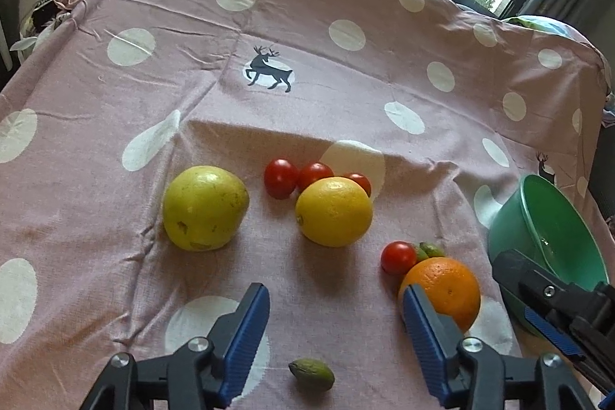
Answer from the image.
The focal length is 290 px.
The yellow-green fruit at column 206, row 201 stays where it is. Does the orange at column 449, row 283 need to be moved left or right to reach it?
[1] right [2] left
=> 2
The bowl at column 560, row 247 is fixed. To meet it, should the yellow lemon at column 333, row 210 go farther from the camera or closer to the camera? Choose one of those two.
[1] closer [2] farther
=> 2
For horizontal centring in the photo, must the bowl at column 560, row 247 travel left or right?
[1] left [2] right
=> 1
